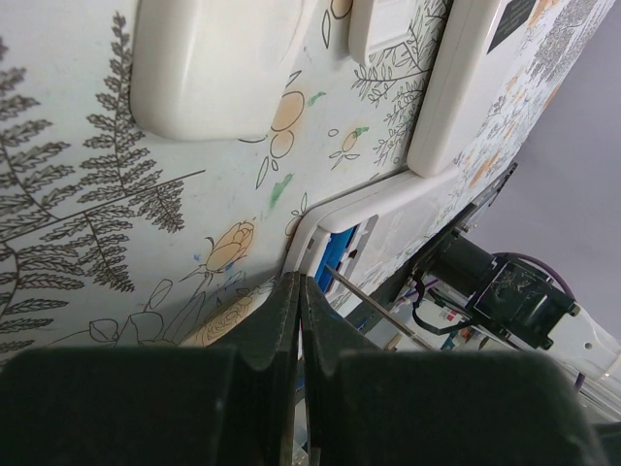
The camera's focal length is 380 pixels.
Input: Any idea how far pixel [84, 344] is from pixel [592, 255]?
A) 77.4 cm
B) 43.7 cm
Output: A
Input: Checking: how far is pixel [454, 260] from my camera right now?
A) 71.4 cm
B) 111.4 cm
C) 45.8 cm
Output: C
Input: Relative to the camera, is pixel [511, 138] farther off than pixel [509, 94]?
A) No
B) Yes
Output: B
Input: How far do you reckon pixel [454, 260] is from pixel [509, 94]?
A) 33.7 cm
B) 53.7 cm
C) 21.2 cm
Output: C
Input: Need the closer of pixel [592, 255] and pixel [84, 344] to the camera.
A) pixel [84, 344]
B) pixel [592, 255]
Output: A
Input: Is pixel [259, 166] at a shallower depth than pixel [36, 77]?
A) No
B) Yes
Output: A
